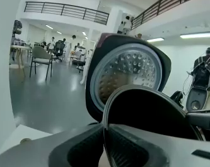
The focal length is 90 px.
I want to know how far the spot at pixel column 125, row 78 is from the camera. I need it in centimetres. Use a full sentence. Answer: Looking through the camera, the spot at pixel column 125, row 78 is about 25.9 cm away.
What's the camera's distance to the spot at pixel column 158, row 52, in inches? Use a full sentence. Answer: The spot at pixel column 158, row 52 appears at a camera distance of 9.2 in.
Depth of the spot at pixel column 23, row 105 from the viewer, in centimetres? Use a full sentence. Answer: The distance between the lens and the spot at pixel column 23, row 105 is 120.2 cm.
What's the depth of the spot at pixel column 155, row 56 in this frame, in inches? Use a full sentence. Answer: Along the camera's viewing axis, the spot at pixel column 155, row 56 is 9.5 in out.
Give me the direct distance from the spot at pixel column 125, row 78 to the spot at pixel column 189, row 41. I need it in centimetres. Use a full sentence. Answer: Measured in 3D, the distance from the spot at pixel column 125, row 78 to the spot at pixel column 189, row 41 is 380.7 cm.
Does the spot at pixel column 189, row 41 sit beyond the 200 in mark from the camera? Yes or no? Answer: no
